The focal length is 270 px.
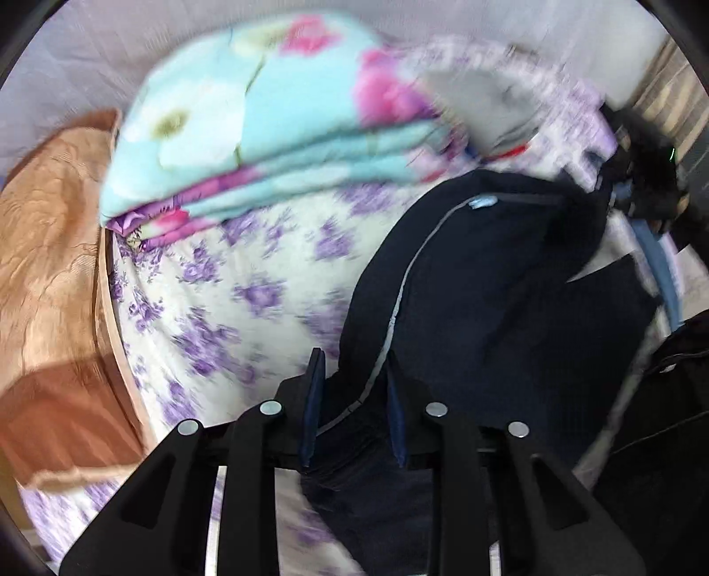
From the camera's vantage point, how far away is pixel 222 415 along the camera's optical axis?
0.204 meters

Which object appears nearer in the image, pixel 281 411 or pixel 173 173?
pixel 281 411

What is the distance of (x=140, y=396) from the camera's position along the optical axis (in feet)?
0.630

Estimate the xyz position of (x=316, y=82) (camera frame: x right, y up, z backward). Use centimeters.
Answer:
(-3.9, 23.1, -23.3)

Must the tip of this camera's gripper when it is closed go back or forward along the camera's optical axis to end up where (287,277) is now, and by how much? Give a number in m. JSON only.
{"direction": "forward", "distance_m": 0.130}

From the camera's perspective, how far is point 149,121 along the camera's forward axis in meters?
0.214

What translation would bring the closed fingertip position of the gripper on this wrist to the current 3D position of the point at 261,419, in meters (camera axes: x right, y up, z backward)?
(-0.026, -0.002, 0.061)

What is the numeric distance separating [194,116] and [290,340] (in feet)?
0.872

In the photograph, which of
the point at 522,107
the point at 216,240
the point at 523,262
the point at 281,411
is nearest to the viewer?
the point at 281,411

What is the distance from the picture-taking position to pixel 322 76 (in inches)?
9.25

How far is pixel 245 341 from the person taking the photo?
235 millimetres

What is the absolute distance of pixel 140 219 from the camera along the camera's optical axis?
231 millimetres

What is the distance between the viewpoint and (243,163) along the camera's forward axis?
9.41 inches

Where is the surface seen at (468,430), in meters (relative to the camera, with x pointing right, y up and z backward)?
(0.032, -0.037, -0.063)

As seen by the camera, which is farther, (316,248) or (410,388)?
(316,248)

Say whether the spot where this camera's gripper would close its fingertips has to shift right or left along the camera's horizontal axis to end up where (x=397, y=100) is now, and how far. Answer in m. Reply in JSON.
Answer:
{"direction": "right", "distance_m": 0.049}

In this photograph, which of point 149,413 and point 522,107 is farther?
point 522,107

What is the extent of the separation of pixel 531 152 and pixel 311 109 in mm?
444

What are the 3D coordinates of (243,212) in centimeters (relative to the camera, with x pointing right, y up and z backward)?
(-11.9, 8.9, -27.6)

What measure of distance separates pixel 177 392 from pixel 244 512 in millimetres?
219

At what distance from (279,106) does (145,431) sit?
1.148ft

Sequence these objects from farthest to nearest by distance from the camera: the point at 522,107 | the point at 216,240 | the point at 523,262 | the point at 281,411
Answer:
1. the point at 522,107
2. the point at 216,240
3. the point at 523,262
4. the point at 281,411

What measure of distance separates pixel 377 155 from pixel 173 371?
0.313 m

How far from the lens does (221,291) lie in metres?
0.250

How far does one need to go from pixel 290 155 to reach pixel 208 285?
15.7 cm

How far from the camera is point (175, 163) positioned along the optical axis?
0.690 ft

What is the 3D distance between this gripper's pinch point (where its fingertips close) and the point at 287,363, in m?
0.121
